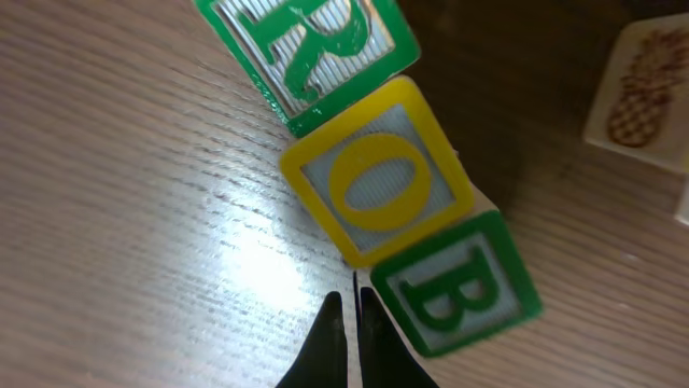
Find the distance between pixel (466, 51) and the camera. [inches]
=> 3.4 in
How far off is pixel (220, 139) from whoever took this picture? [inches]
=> 3.8 in
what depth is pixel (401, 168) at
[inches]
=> 2.6 in
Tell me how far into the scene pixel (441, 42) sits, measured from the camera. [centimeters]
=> 8.7 cm
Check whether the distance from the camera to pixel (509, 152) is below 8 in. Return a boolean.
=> True
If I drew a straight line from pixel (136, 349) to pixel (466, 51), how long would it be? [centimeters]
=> 14.2 cm
